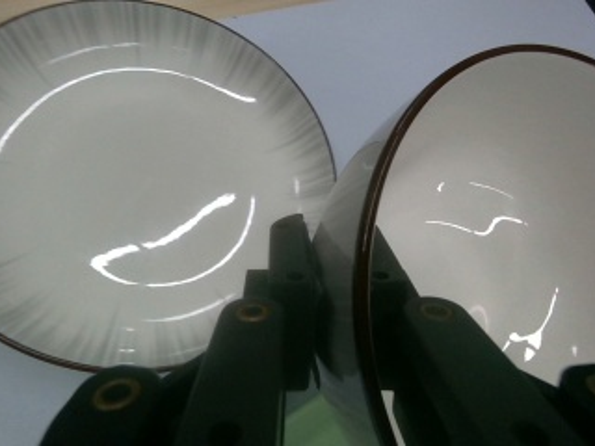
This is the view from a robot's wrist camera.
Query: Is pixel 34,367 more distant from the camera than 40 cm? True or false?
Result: False
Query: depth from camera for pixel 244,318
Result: ~7.0 cm
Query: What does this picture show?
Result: A dark gripper is at a whitish bowl with a brown rim, next to a shiny plate lying on a pale surface.
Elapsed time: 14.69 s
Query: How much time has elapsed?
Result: The elapsed time is 14.69 s.
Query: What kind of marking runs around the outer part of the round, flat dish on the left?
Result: It has soft grey streaks that fan out toward a thin brown edge.
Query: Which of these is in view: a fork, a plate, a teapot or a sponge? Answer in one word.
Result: Plate
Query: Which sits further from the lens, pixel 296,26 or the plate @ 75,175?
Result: Pixel 296,26
